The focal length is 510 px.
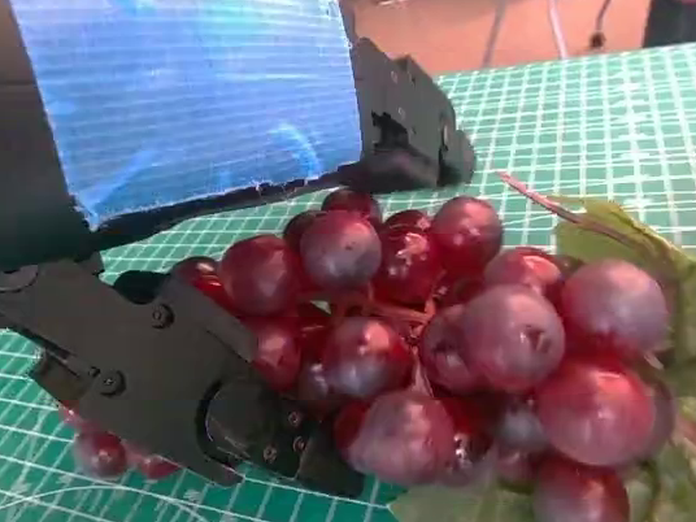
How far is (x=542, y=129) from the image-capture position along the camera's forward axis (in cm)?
23.4

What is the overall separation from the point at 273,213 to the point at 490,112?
0.12 meters

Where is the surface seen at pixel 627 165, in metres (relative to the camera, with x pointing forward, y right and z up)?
(0.197, 0.111, 0.038)

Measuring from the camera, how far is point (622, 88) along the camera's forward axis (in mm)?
244

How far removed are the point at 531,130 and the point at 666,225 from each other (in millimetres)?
87

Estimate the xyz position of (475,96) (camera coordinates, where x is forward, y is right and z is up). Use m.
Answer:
(0.278, 0.070, 0.090)

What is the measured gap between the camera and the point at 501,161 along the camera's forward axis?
0.727 feet

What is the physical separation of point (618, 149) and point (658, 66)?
82 millimetres

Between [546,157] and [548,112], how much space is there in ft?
0.14

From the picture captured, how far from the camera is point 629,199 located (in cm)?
18.1

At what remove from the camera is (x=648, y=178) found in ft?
0.61

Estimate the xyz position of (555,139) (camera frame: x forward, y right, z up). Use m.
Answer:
(0.224, 0.092, 0.054)

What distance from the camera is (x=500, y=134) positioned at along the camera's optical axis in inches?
9.46

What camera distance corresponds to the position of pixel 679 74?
0.24 meters

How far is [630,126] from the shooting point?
21.7 cm

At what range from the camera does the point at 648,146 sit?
0.667 ft

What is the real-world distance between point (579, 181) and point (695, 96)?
8.2 centimetres
